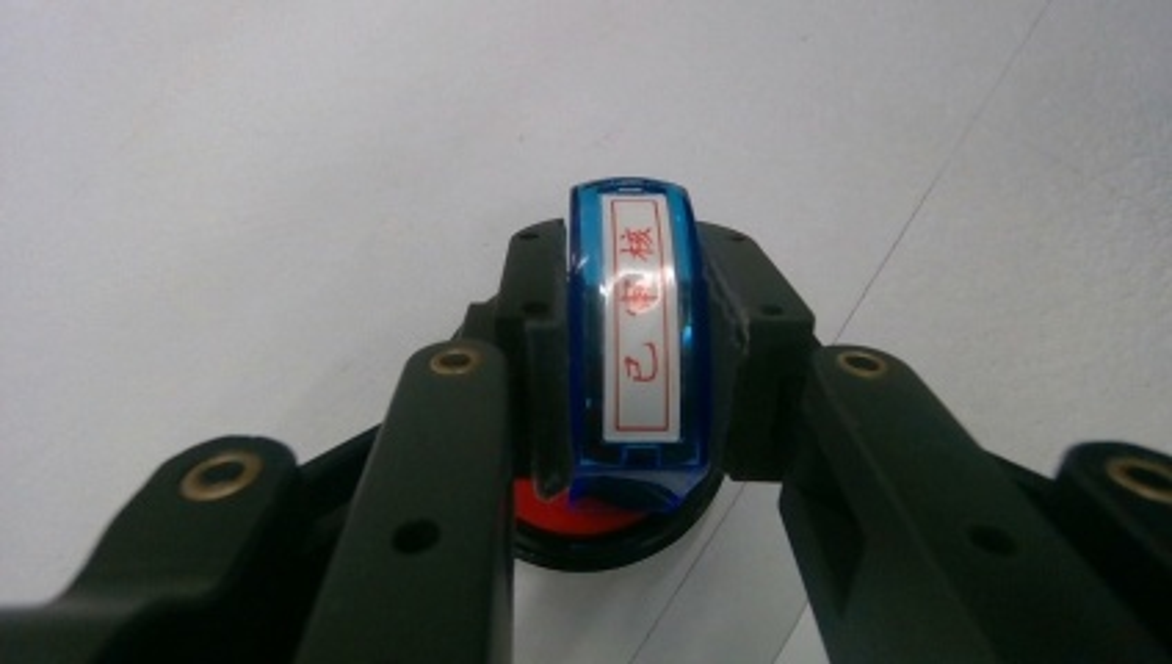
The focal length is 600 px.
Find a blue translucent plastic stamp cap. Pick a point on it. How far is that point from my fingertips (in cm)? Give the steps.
Where the fingertips would meet: pixel (612, 306), depth: about 10.8 cm
Blue translucent plastic stamp cap: pixel (639, 394), depth: about 9.7 cm
Forward = object depth - fingertip depth = 9.7 - 10.8 = -1.1 cm
Right of the fingertips: about 0.4 cm
Down from the fingertips: about 1.5 cm
Straight-line distance = sqrt(forward^2 + right^2 + down^2) = sqrt((-1.1)^2 + 0.4^2 + 1.5^2) = 1.9 cm
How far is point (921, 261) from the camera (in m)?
0.167
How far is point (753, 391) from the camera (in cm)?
8.7
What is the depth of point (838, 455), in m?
0.070
